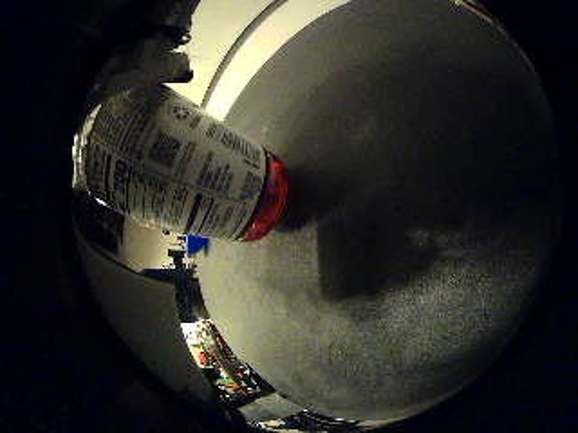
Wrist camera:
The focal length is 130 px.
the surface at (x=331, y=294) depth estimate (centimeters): 6
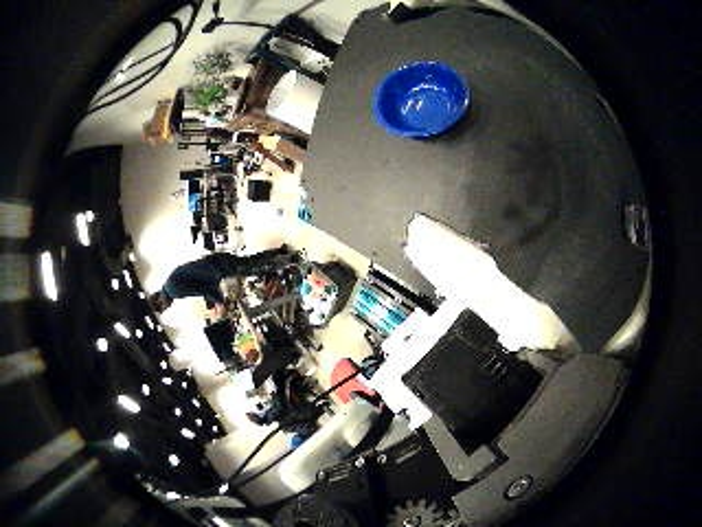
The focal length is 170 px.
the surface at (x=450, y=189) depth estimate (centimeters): 26
